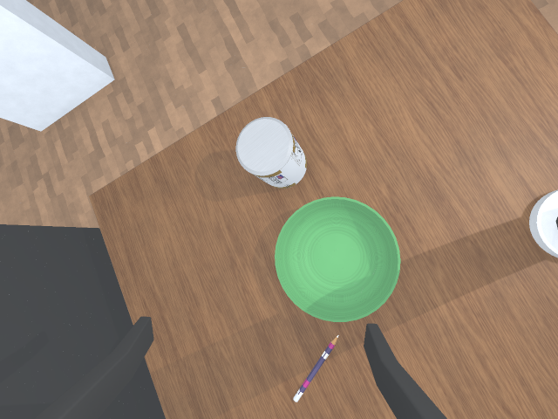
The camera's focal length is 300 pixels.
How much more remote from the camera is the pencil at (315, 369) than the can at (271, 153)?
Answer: 0.063 meters
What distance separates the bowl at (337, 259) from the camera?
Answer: 0.438 meters
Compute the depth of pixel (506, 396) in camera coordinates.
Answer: 0.375 meters
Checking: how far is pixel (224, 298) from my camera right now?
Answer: 0.481 meters
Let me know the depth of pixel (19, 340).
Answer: 0.486 meters
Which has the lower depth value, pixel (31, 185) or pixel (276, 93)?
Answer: Pixel (276, 93)
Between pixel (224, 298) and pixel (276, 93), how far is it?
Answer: 0.338 meters
